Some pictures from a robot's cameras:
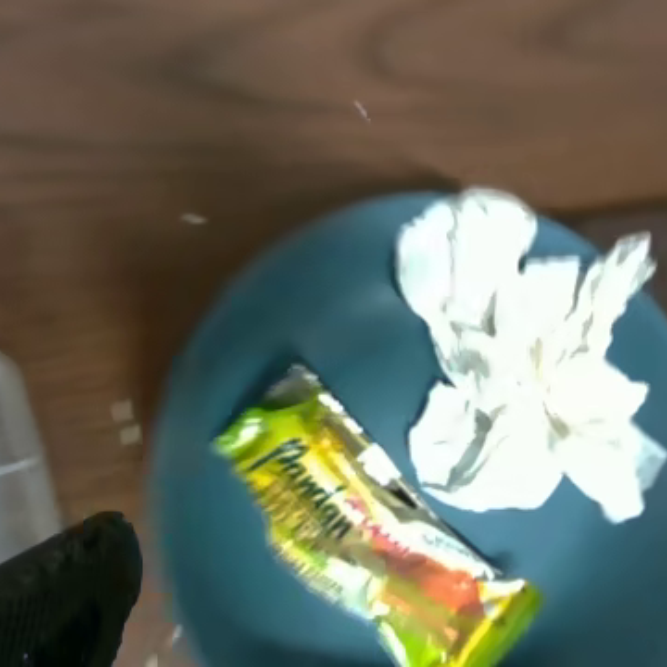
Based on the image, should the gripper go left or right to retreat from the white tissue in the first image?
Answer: left
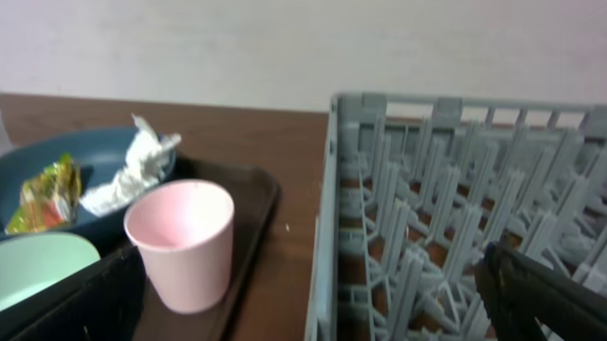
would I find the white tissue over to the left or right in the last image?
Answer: left
